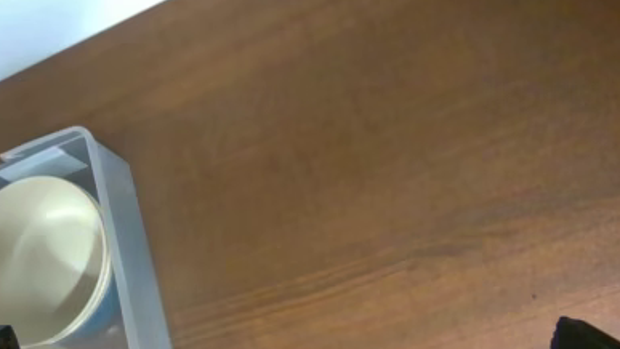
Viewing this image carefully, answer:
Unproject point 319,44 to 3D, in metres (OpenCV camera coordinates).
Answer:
(0.010, -0.149, 0.594)

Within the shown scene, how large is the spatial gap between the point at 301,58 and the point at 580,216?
0.325 m

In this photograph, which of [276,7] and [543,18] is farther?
[276,7]

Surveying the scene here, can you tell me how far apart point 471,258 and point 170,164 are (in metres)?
0.341

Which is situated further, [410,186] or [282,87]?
[282,87]

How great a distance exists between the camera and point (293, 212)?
551 millimetres

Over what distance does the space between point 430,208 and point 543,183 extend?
107mm

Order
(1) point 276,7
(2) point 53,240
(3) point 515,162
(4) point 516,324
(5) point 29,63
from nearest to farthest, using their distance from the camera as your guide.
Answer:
(4) point 516,324, (3) point 515,162, (2) point 53,240, (1) point 276,7, (5) point 29,63

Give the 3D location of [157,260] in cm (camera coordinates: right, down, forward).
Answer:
(-17.0, 9.5, 57.0)

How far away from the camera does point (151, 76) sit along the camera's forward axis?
633mm

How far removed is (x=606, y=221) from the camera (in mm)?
488

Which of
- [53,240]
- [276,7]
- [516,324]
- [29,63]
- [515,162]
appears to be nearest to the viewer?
[516,324]

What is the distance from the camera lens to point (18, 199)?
54.5 cm

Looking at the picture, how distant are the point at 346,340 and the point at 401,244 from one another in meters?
0.107

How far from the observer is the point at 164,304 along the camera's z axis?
0.556 meters

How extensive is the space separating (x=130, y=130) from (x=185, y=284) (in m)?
0.202

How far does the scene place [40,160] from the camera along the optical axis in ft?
1.731

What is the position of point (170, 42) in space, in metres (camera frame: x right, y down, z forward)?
(-0.176, -0.166, 0.639)

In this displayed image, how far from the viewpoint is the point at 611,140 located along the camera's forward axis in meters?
0.504

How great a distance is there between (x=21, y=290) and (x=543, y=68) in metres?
0.593

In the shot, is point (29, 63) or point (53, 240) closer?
point (53, 240)

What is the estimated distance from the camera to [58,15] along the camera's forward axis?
62.0 centimetres

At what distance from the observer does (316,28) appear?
600mm
